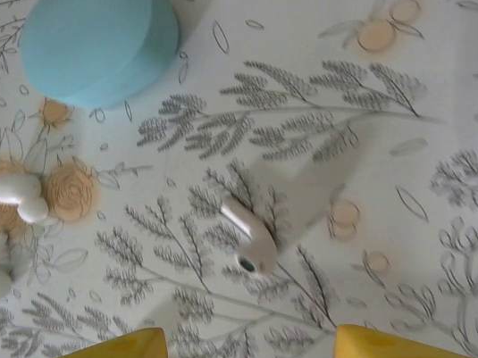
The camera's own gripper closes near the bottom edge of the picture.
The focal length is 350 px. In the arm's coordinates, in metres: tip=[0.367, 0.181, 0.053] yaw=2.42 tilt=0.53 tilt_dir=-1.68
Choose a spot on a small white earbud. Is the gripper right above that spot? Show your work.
Small white earbud: pixel (256, 256)
Spot straight below the gripper: (283, 304)
Error right in the image ≈ -0.008 m
Error up in the image ≈ 0.018 m
Image right, in the arm's axes = (cos(yaw), sin(yaw)) = (cos(2.42), sin(2.42)) = (-0.751, 0.661)
Image up, in the arm's axes = (-sin(yaw), cos(yaw)) = (-0.661, -0.751)
Move = error right · image right + error up · image up = -0.008 · (-0.751, 0.661) + 0.018 · (-0.661, -0.751) = (-0.006, -0.019) m
Target = tip + move = (0.367, 0.181) + (-0.006, -0.019) = (0.361, 0.162) m
Distance to move = √((-0.006)² + (-0.019)²) = 0.01992 m
Lined up (within 0.02 m)? 0.01992 < 0.02, so yes
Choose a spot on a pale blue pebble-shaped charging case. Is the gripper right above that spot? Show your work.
Pale blue pebble-shaped charging case: pixel (94, 51)
Spot straight below the gripper: (283, 304)
Error right in the image ≈ -0.058 m
Error up in the image ≈ 0.092 m
Image right, in the arm's axes = (cos(yaw), sin(yaw)) = (cos(2.42), sin(2.42)) = (-0.751, 0.661)
Image up, in the arm's axes = (-sin(yaw), cos(yaw)) = (-0.661, -0.751)
Move = error right · image right + error up · image up = -0.058 · (-0.751, 0.661) + 0.092 · (-0.661, -0.751) = (-0.017, -0.107) m
Target = tip + move = (0.367, 0.181) + (-0.017, -0.107) = (0.350, 0.074) m
Distance to move = √((-0.017)² + (-0.107)²) = 0.108 m
Lined up (within 0.02 m)? 0.108 ≥ 0.02, so no
